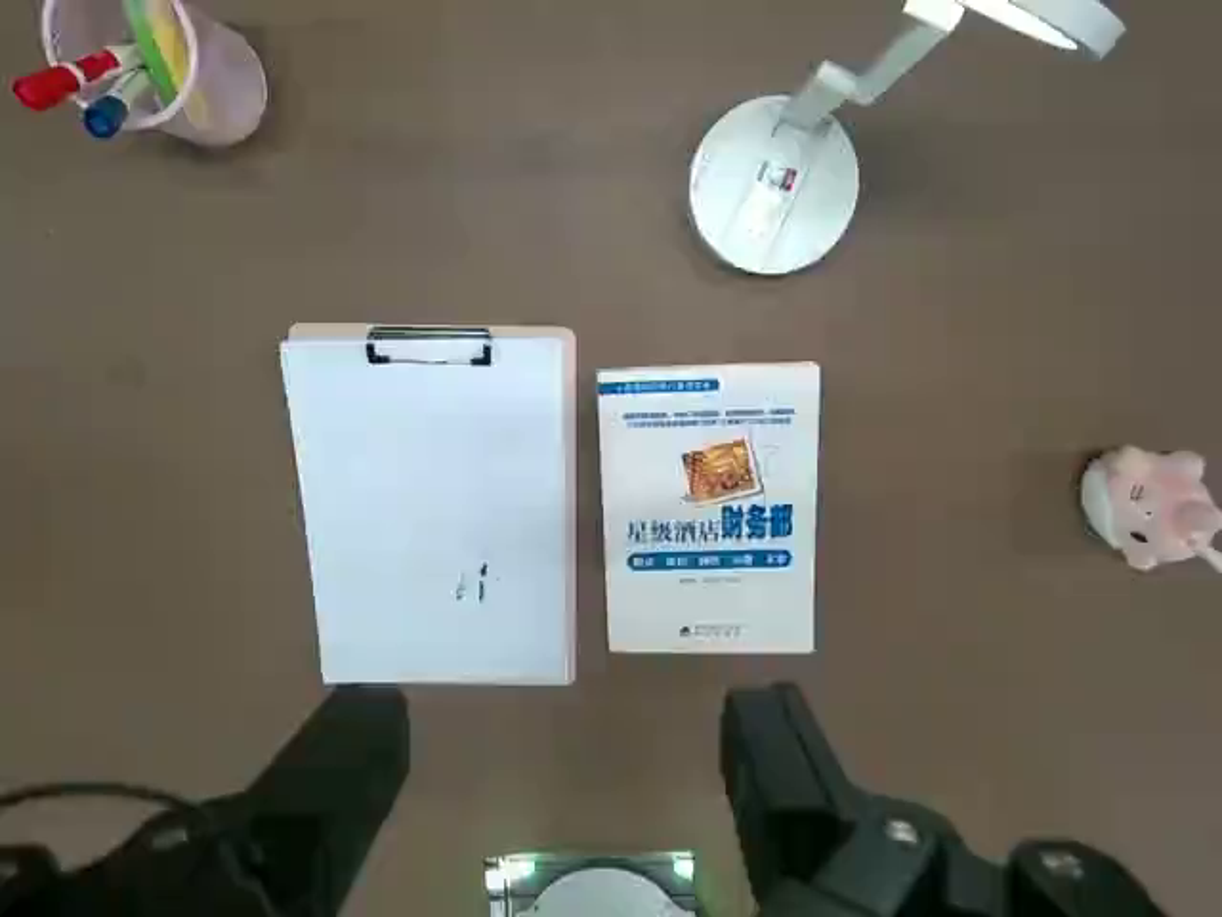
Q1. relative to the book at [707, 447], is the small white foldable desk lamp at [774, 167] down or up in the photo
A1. up

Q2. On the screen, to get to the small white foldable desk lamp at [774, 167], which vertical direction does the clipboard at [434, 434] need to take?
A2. up

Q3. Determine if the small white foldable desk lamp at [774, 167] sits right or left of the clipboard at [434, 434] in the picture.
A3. right

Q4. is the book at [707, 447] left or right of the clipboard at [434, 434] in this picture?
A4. right

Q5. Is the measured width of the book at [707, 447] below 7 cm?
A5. No

